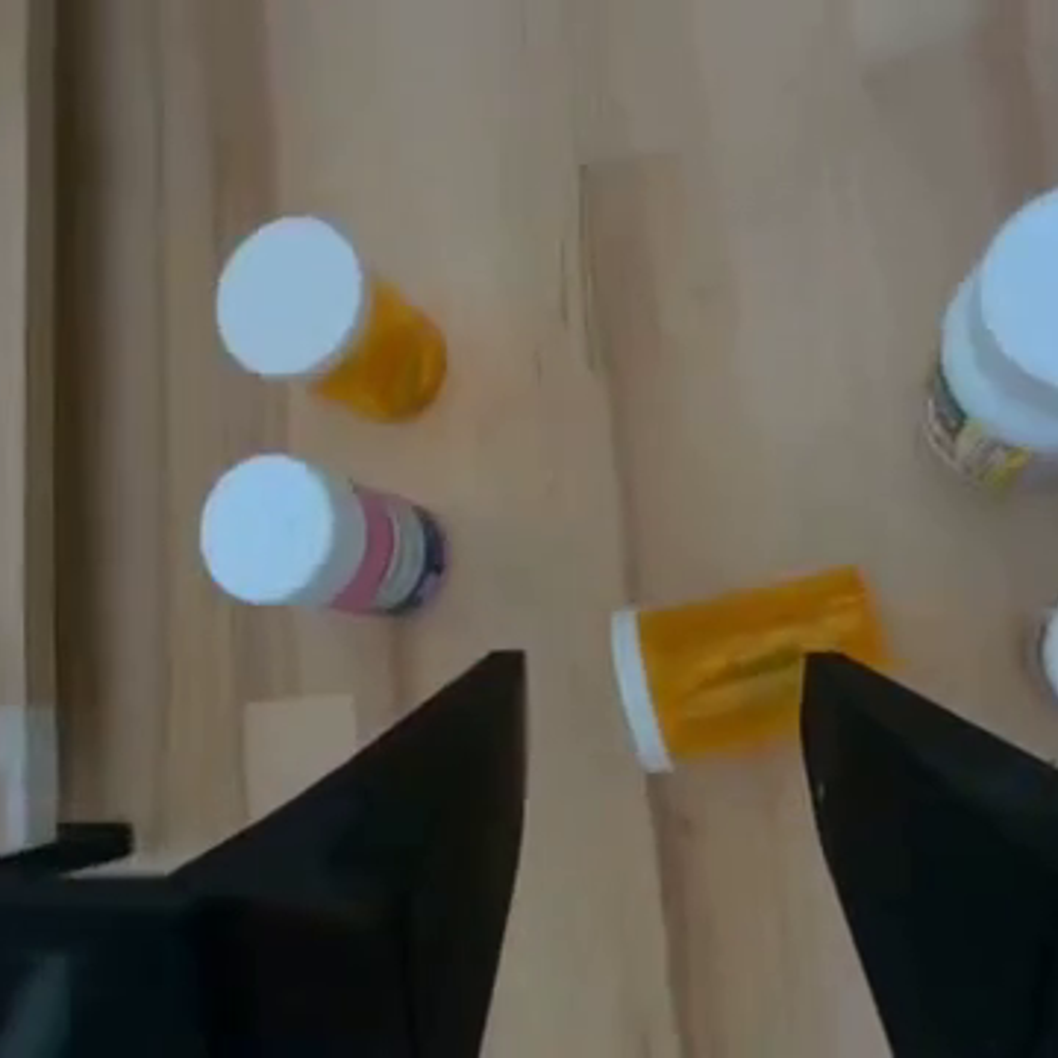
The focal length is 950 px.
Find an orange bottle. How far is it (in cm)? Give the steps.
Position in the image: (742, 662)
Endpoints: (620, 696), (882, 643)
Size in the image = √((882 − 620)² + (696 − 643)²) = 267 px
True size ≈ 6.9 cm
Depth = focal length × true size / size in the image = 950 × 6.9 / 267 = 24.6 cm
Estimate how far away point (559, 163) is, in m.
0.323
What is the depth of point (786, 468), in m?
0.292
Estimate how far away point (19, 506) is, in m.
0.300
